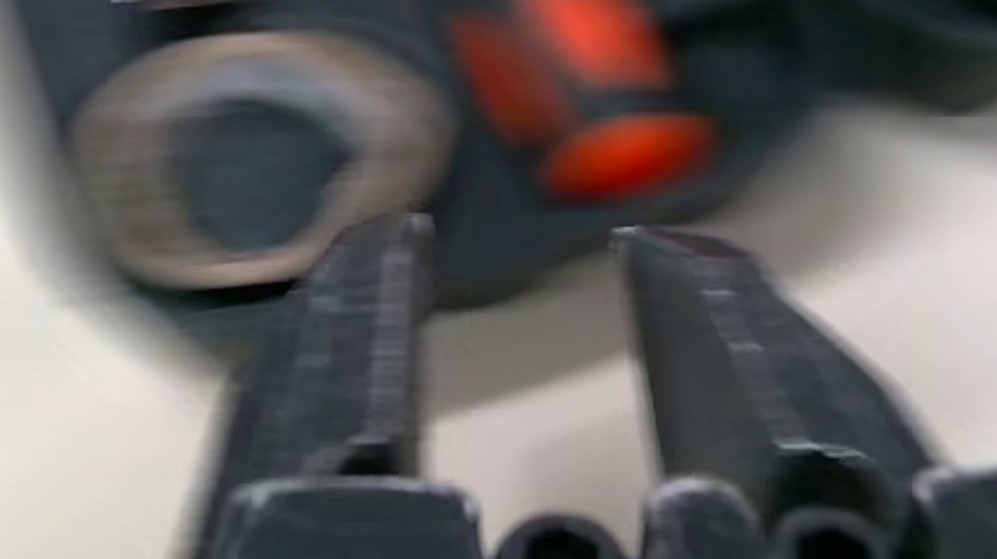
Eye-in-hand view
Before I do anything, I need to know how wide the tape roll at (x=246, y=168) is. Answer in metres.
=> About 0.063m across.
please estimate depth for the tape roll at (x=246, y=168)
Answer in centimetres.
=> Maybe 15.7cm.
